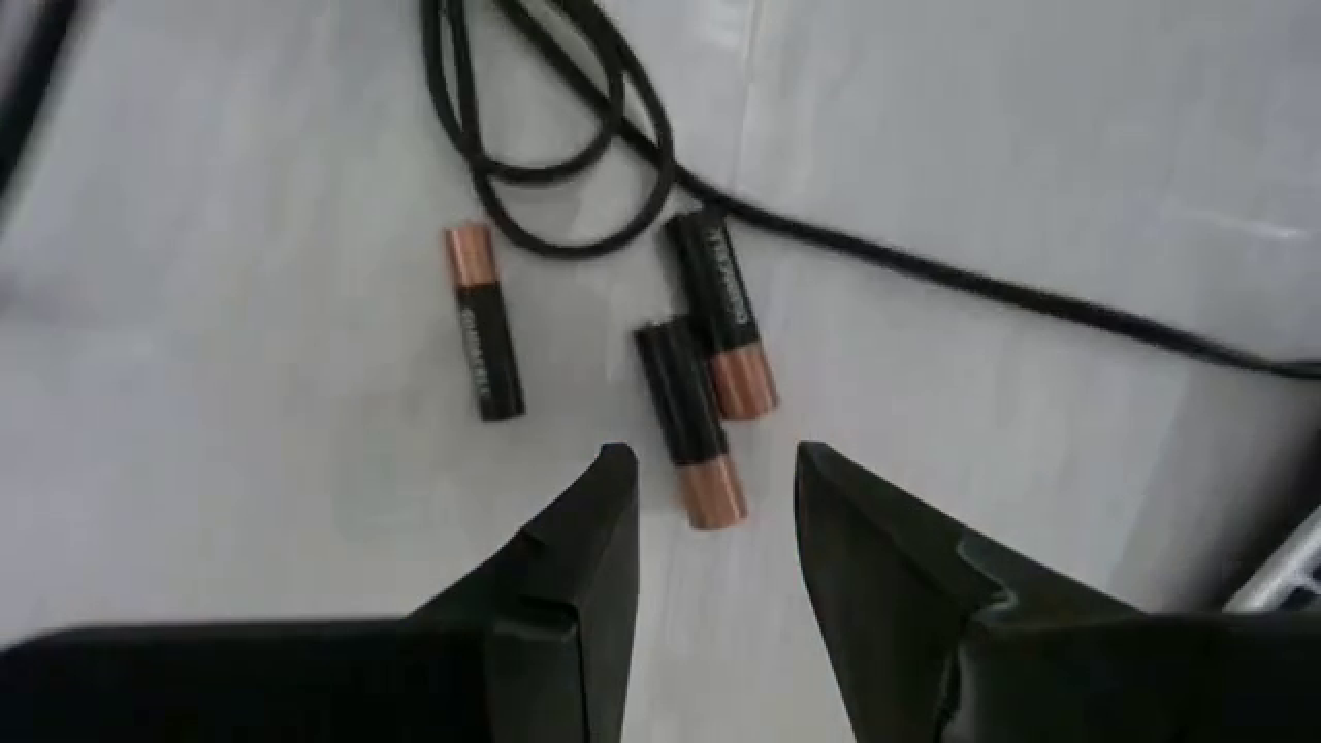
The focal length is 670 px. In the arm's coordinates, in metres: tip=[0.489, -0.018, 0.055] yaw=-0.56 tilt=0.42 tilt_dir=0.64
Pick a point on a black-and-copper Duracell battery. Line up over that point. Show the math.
Black-and-copper Duracell battery: pixel (667, 349)
Going straight down, the gripper lands at: (674, 458)
Error right in the picture ≈ -0.002 m
Error up in the picture ≈ 0.024 m
Picture right, in the arm's axes = (cos(yaw), sin(yaw)) = (cos(-0.56), sin(-0.56)) = (0.847, -0.531)
Picture up, in the arm's axes = (-sin(yaw), cos(yaw)) = (0.531, 0.847)
Move = error right × picture right + error up × picture up = -0.002 × (0.847, -0.531) + 0.024 × (0.531, 0.847) = (0.011, 0.021) m
Target = tip + move = (0.489, -0.018) + (0.011, 0.021) = (0.500, 0.003) m
Length of the move = √(0.011² + 0.021²) = 0.024 m
Lined up before moving (within 0.02 m)? 0.024 ≥ 0.02, so no
